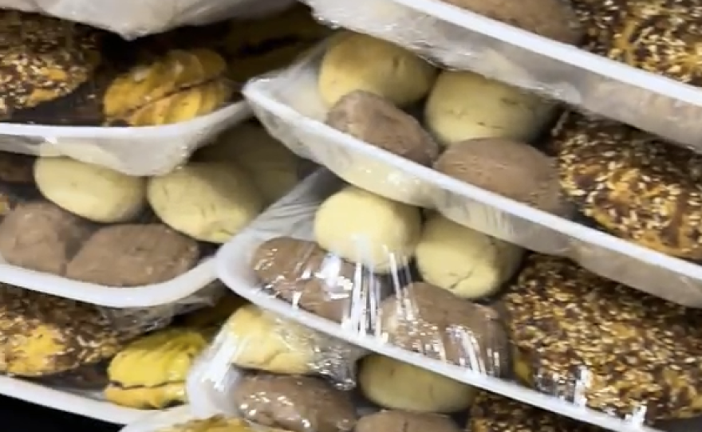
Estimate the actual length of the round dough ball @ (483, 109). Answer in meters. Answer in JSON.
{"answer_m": 0.047}

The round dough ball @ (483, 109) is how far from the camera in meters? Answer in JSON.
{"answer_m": 0.590}

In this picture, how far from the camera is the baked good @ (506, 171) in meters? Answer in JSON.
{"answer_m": 0.569}

